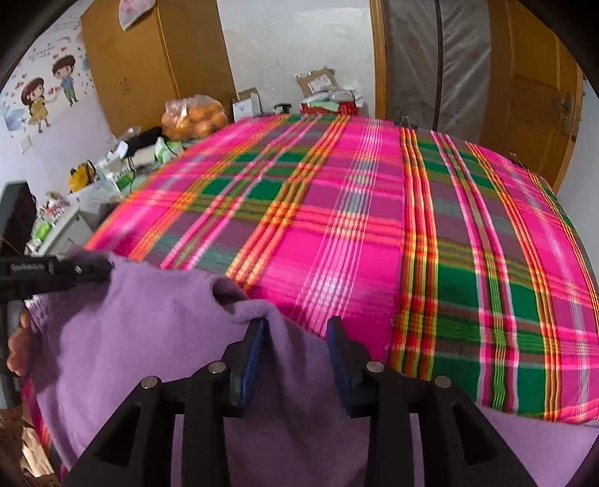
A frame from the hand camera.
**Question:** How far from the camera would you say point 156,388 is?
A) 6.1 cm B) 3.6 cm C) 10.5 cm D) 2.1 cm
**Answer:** A

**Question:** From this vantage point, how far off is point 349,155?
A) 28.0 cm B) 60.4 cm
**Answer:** A

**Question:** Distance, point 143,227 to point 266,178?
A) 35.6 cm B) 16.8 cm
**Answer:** B

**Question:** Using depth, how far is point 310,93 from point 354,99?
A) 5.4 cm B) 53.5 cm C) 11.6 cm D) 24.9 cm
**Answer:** D

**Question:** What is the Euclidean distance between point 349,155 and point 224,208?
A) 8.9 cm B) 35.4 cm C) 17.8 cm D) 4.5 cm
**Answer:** C

